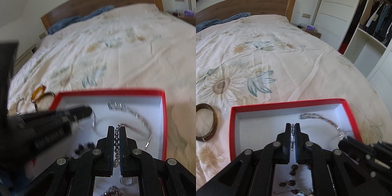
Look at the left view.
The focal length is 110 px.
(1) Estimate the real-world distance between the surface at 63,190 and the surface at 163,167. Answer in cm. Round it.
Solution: Close to 6 cm.
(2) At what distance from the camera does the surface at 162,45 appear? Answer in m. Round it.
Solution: Looks like 0.26 m.
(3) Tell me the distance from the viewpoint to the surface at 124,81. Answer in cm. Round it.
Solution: Depth: 22 cm.
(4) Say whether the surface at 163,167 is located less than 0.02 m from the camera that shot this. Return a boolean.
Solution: false
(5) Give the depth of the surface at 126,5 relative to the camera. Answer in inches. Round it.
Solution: Looks like 44 in.
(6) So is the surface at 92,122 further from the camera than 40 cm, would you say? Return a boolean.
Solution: false
